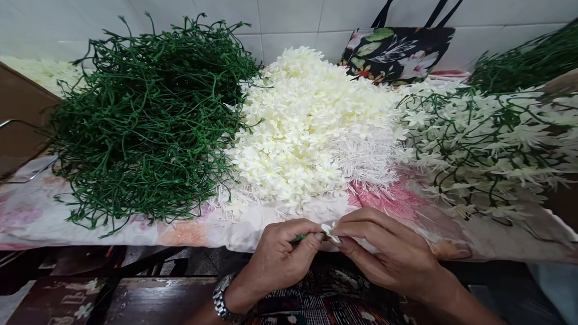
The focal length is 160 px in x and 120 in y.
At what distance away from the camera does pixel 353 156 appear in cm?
25.0

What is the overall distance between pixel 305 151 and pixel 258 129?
0.296 ft

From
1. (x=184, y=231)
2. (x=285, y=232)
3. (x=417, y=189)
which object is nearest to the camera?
(x=285, y=232)

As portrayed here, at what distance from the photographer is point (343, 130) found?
0.835ft

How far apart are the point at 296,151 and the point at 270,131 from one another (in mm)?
61

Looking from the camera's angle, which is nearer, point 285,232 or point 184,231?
point 285,232

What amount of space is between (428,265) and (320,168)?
0.531ft

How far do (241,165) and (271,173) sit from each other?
49mm

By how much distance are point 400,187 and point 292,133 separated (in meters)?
0.214

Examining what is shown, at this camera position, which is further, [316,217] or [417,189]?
[417,189]

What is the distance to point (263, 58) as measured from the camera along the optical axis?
1.516 feet

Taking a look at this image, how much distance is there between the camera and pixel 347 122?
10.69 inches

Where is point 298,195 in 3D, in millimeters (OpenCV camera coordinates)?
(14, 69, 245)

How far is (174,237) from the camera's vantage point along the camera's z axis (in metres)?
0.209

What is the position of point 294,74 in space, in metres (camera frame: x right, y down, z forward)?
(0.011, -0.240, 0.332)

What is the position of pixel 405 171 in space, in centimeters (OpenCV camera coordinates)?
(20.4, 2.2, 29.7)

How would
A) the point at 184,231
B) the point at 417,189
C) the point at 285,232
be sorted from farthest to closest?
the point at 417,189, the point at 184,231, the point at 285,232

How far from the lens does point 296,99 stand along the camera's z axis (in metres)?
0.263

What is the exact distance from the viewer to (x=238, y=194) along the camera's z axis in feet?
0.803

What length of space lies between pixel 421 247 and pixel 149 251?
4.549 feet

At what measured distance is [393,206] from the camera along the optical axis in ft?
0.836

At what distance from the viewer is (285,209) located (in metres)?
0.238
